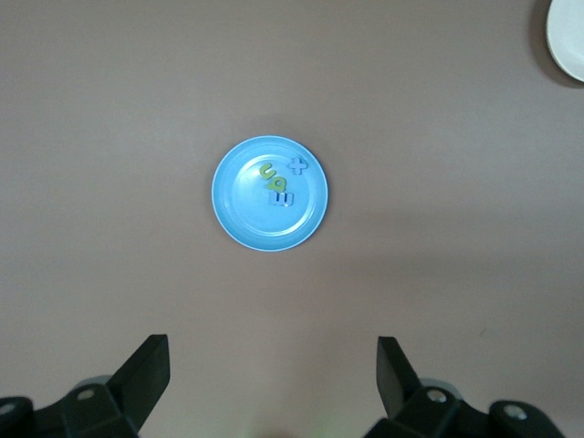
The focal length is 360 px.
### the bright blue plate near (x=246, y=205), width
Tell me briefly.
20.2 cm or so.

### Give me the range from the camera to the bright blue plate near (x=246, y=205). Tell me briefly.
Maybe 63.2 cm.

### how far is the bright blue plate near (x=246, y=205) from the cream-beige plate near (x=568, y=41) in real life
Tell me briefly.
Straight line: 59.4 cm.

